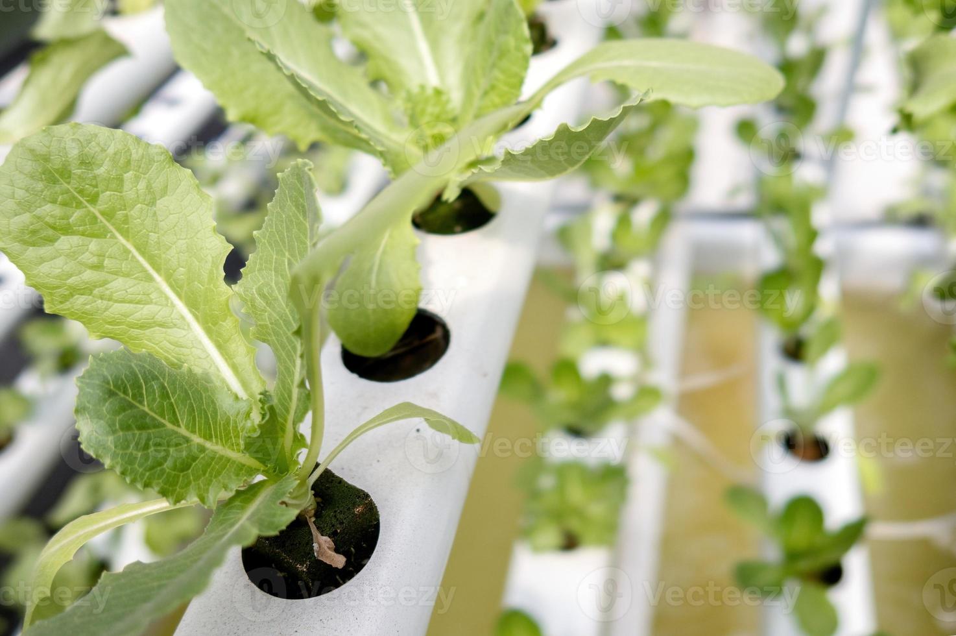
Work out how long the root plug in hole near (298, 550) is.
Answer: ~5.3 cm
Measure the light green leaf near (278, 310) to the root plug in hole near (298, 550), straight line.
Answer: ~8.8 cm
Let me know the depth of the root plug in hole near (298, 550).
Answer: ~37.0 cm
